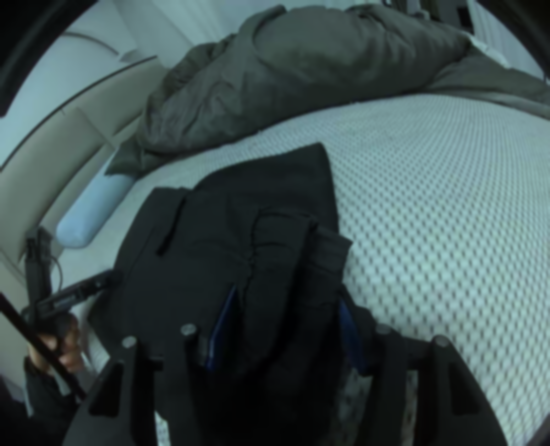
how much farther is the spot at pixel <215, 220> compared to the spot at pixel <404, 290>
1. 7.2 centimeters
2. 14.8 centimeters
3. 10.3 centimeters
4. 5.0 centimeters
1. 7.2 centimeters

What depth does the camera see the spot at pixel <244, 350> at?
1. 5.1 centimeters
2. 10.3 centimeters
2. 10.3 centimeters

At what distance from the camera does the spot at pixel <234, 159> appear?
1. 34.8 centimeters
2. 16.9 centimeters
1. 34.8 centimeters

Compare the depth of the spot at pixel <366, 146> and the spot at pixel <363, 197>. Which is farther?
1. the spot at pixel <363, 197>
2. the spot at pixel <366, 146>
2. the spot at pixel <366, 146>

